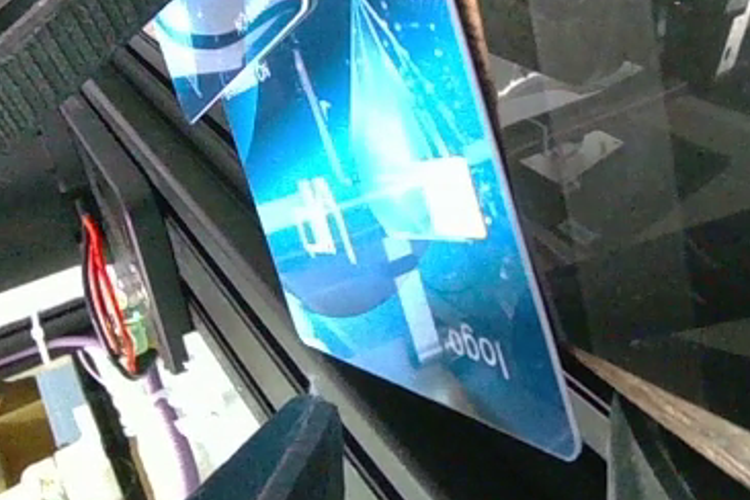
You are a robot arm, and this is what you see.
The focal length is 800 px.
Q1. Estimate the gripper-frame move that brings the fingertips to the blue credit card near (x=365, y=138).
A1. left 0.013 m, up 0.033 m and forward 0.016 m

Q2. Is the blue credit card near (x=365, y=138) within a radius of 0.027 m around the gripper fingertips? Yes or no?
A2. no

